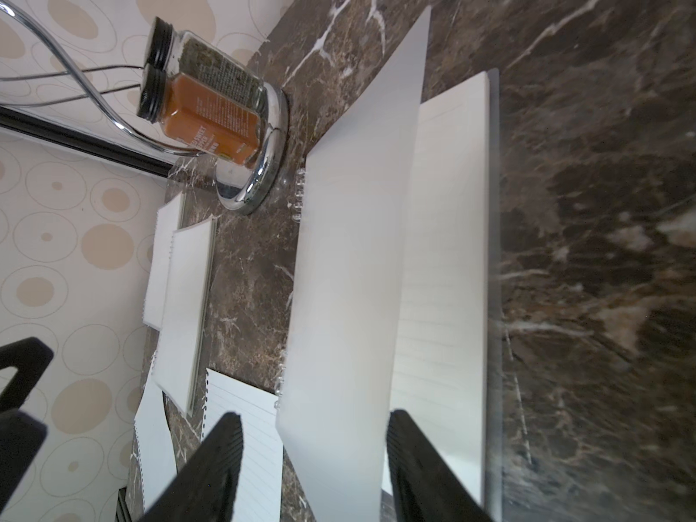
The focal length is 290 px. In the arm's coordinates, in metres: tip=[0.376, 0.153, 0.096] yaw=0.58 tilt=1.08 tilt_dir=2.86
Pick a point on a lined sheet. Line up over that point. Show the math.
Lined sheet: pixel (440, 271)
Spot straight below the gripper: (444, 399)
Gap right in the picture ≈ 0.005 m
Gap up in the picture ≈ 0.060 m
Picture right, in the arm's axes = (cos(yaw), sin(yaw)) = (cos(0.58), sin(0.58)) = (0.836, 0.548)
Picture up, in the arm's axes = (-sin(yaw), cos(yaw)) = (-0.548, 0.836)
Move = gap right × picture right + gap up × picture up = 0.005 × (0.836, 0.548) + 0.060 × (-0.548, 0.836) = (-0.029, 0.053) m
Target = tip + move = (0.376, 0.153) + (-0.029, 0.053) = (0.347, 0.206) m
Distance to move = √((-0.029)² + 0.053²) = 0.060 m
Lined up already (within 0.02 m)? 0.060 ≥ 0.02, so no
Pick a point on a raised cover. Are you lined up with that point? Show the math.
Raised cover: pixel (349, 292)
Spot straight below the gripper: (444, 399)
Gap right in the picture ≈ -0.059 m
Gap up in the picture ≈ 0.056 m
Picture right, in the arm's axes = (cos(yaw), sin(yaw)) = (cos(0.58), sin(0.58)) = (0.836, 0.548)
Picture up, in the arm's axes = (-sin(yaw), cos(yaw)) = (-0.548, 0.836)
Move = gap right × picture right + gap up × picture up = -0.059 × (0.836, 0.548) + 0.056 × (-0.548, 0.836) = (-0.080, 0.014) m
Target = tip + move = (0.376, 0.153) + (-0.080, 0.014) = (0.296, 0.167) m
Distance to move = √((-0.080)² + 0.014²) = 0.081 m
Lined up (within 0.02 m)? 0.081 ≥ 0.02, so no
